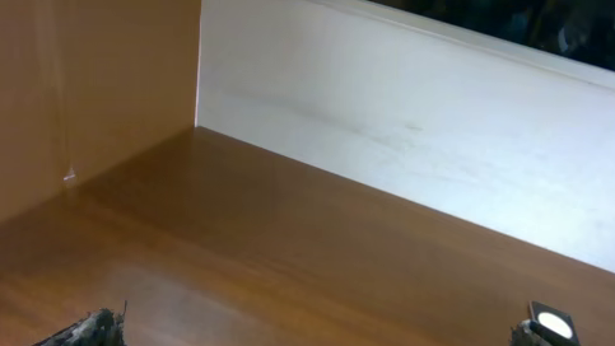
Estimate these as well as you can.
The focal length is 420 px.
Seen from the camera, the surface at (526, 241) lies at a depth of 922 millimetres.
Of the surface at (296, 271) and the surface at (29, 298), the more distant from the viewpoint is the surface at (296, 271).
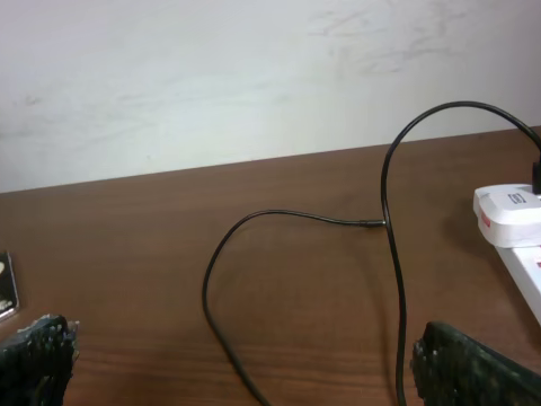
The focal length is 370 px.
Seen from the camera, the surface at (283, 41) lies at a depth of 541 millimetres.
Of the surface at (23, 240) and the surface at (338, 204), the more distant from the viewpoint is the surface at (23, 240).
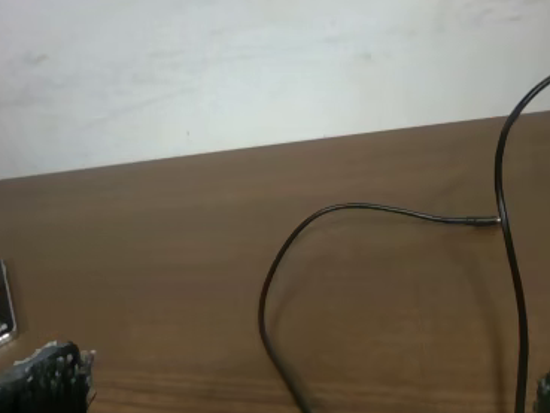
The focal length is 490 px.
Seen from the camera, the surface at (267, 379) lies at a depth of 323 millimetres.
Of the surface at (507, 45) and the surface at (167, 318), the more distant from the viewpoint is the surface at (507, 45).
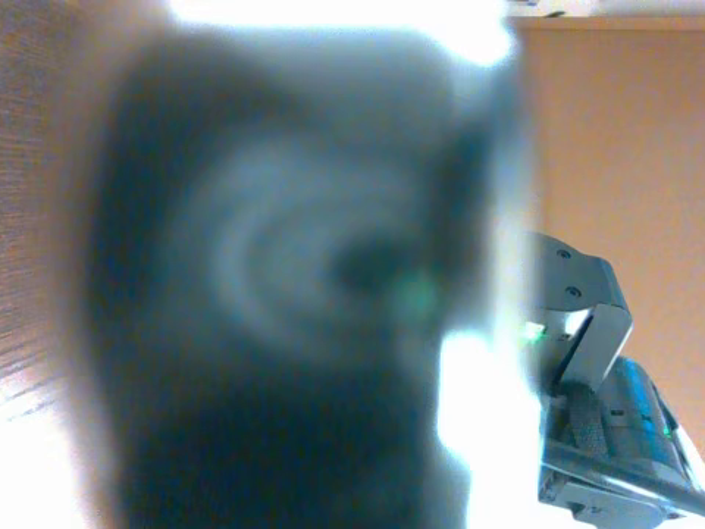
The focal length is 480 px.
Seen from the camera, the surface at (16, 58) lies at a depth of 175 millimetres.
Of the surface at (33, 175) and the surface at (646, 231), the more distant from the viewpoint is the surface at (646, 231).
